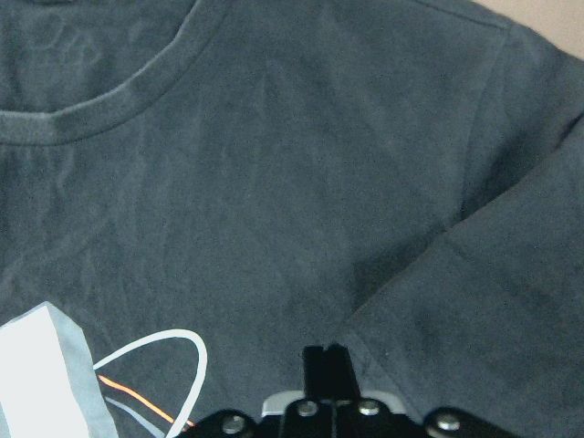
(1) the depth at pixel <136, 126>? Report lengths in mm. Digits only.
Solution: 200
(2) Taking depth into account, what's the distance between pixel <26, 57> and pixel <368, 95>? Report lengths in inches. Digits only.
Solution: 6.8
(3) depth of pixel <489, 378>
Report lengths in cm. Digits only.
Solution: 16.8
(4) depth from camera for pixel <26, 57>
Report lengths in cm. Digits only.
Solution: 21.4
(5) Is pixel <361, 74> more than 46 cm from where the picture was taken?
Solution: no
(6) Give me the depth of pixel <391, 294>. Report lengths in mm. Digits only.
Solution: 177
